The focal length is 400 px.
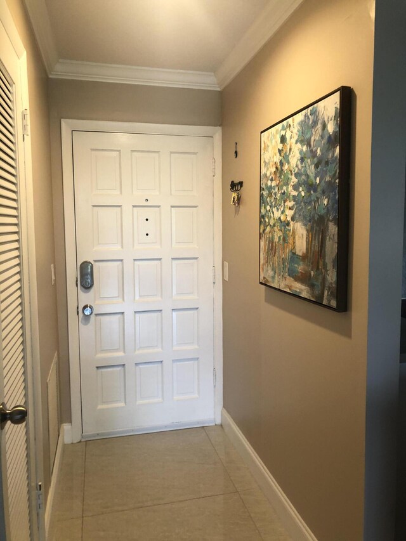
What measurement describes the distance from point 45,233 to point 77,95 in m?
0.99

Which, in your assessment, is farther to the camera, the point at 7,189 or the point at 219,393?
the point at 219,393

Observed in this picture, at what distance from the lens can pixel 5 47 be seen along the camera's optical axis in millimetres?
1200

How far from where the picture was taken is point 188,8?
1.87 meters

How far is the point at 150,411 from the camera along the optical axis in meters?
2.87

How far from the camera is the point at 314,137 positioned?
155 cm

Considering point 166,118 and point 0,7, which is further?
point 166,118

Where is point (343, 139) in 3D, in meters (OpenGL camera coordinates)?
(0.48, 0.45, -1.38)

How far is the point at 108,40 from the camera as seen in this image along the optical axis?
85.7 inches

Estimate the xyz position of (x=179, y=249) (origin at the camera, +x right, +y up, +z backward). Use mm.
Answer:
(-167, 147, -2816)

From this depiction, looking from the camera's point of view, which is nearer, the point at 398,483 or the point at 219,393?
the point at 398,483

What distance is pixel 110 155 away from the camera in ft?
8.71

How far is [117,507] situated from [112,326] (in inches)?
42.8

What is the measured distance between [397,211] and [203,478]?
1.83 m

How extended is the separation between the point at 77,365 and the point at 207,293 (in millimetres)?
1019

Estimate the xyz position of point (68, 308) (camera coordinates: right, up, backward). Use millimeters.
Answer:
(-888, -252, -2658)

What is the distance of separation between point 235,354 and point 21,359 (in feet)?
5.04

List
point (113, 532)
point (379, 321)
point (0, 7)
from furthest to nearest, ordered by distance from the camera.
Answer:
1. point (113, 532)
2. point (379, 321)
3. point (0, 7)

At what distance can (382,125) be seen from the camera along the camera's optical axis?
4.23 ft

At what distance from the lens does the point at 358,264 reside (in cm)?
137

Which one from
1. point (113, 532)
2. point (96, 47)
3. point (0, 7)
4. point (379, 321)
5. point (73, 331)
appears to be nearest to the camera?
point (0, 7)

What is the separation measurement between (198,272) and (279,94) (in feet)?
4.41

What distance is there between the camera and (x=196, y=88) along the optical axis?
272 centimetres
